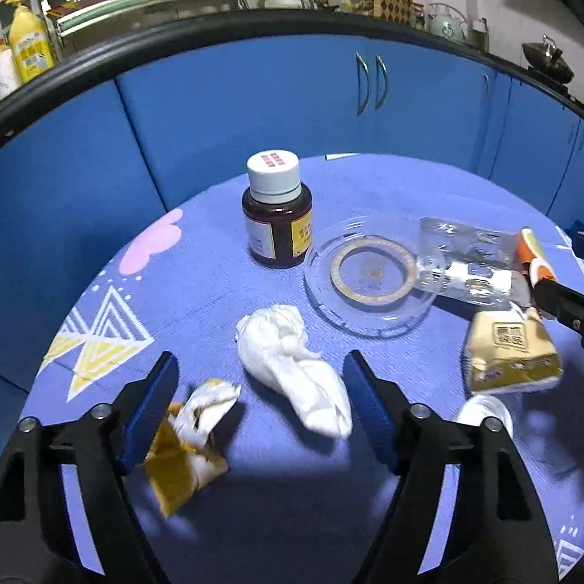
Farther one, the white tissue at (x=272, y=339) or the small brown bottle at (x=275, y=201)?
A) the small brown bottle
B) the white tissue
A) the small brown bottle

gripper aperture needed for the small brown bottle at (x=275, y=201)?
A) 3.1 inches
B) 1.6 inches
B) 1.6 inches

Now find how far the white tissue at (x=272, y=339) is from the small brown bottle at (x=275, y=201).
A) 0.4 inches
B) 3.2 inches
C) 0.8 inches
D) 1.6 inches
B) 3.2 inches

